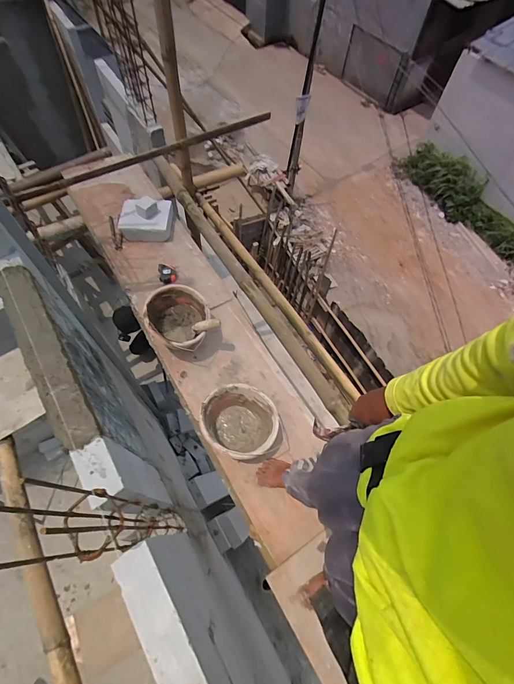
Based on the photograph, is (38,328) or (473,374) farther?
(38,328)

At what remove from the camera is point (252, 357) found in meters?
1.39

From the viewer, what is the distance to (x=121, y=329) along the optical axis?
2.72 metres

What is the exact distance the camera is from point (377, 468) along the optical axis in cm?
35.1

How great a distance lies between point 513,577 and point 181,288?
4.115 ft

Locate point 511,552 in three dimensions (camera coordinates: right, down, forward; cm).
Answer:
(13.0, 10.7, 17.1)

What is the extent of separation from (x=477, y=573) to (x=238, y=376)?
3.808ft

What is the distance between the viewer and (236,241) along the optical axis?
6.010 feet

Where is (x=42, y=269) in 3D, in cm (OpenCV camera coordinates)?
(-80.6, -27.5, 126.3)

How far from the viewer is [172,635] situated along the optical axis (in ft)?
2.00

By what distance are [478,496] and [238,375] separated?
45.04 inches

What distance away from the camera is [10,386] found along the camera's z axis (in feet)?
4.54

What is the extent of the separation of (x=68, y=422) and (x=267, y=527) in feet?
2.31

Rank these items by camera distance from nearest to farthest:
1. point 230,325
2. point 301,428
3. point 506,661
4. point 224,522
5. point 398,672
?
point 506,661 < point 398,672 < point 301,428 < point 230,325 < point 224,522

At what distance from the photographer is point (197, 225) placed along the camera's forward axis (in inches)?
70.93

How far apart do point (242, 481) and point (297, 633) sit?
1.470 ft

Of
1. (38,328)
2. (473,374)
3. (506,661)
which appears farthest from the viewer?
(38,328)

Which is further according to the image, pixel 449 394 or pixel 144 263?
pixel 144 263

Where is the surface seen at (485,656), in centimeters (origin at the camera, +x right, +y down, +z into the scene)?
(11.4, 15.8, 16.8)

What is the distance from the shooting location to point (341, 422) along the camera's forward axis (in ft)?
4.27

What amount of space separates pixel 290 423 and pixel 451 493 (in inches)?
39.00

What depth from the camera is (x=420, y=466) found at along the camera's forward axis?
30.2 cm

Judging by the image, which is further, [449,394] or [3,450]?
[3,450]
